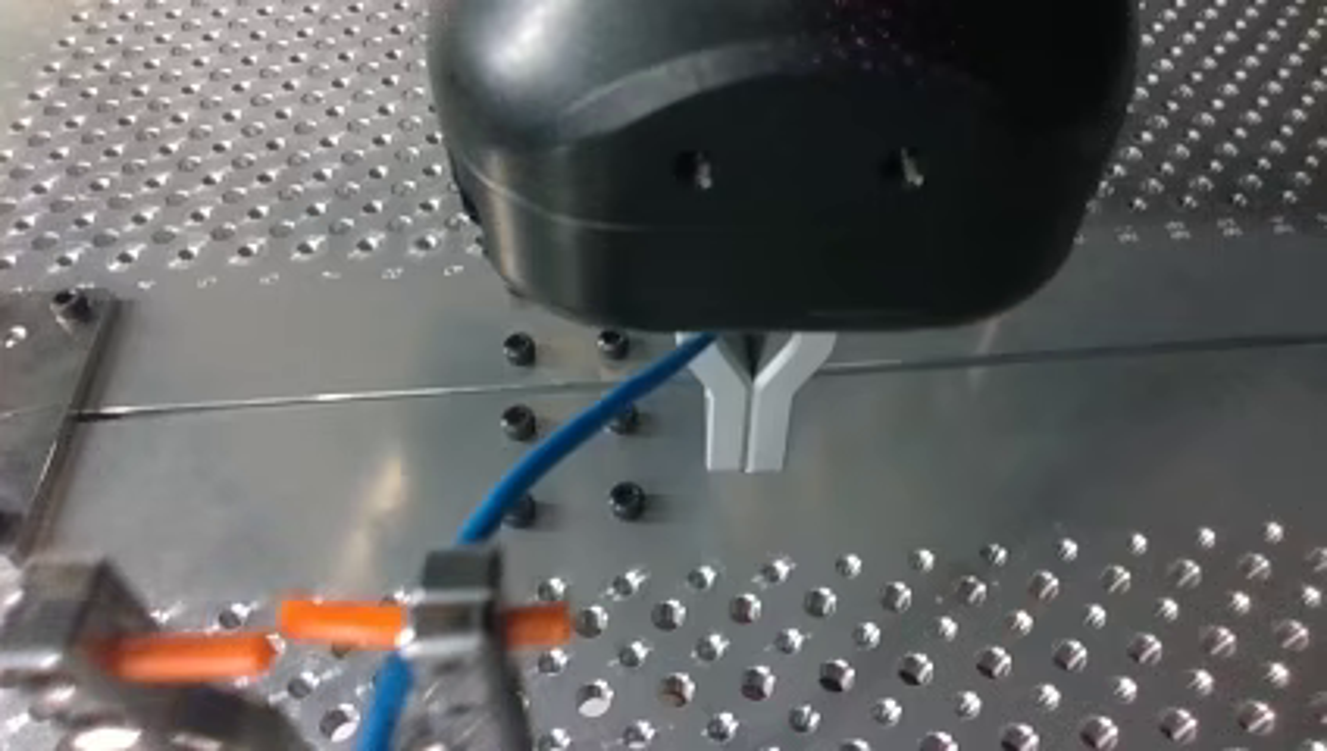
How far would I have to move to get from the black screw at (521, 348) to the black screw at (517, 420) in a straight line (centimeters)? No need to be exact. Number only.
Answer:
3
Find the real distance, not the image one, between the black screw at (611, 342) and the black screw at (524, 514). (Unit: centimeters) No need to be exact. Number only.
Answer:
7
